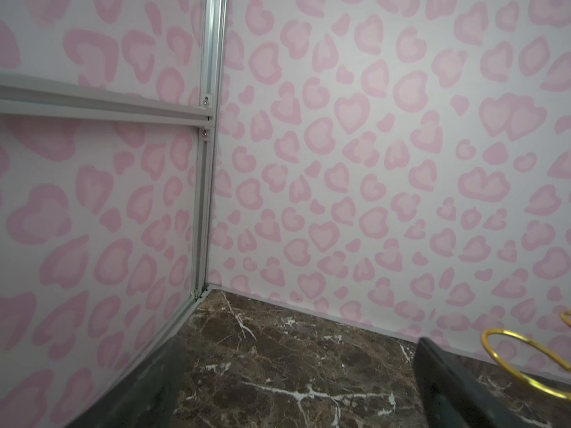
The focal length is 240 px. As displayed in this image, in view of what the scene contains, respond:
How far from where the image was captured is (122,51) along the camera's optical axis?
1.070 feet

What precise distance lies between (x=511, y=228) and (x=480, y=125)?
0.723ft

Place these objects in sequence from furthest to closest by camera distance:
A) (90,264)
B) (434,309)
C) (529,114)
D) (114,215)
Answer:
(434,309), (529,114), (114,215), (90,264)

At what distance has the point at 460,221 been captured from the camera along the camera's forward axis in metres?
0.510

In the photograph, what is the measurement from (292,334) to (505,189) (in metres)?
0.536

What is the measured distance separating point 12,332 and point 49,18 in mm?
310

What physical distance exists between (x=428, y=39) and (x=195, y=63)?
1.470 feet

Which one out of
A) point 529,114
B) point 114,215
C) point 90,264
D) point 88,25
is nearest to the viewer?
point 88,25

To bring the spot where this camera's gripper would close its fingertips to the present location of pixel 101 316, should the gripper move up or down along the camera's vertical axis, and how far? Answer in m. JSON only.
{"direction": "down", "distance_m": 0.099}

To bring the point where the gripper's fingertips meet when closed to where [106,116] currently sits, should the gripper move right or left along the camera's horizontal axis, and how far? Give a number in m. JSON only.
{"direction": "left", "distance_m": 0.210}

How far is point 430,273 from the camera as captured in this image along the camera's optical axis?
21.71 inches

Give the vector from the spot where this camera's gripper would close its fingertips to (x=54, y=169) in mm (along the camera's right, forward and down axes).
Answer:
(-262, 187, -97)

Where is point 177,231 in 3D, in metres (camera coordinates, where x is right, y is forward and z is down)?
(-0.236, 0.536, 0.035)

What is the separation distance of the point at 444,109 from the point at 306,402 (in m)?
0.572

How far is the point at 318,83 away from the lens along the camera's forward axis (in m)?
0.493

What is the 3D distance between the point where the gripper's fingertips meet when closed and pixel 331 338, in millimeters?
499

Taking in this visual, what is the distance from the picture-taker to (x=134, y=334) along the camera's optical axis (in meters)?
0.468

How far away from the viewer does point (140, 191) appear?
0.411 meters

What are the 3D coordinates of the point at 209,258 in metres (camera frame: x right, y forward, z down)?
(-0.201, 0.651, 0.110)

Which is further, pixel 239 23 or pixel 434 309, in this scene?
pixel 434 309

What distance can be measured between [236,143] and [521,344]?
0.817m

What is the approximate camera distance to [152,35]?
0.367m

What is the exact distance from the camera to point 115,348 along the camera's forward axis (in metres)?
0.429

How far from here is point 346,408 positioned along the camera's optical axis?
1.321 ft

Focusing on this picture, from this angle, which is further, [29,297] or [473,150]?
[473,150]

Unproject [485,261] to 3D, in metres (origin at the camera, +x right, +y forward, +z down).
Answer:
(0.455, 0.521, 0.101)

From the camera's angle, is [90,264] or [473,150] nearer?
[90,264]
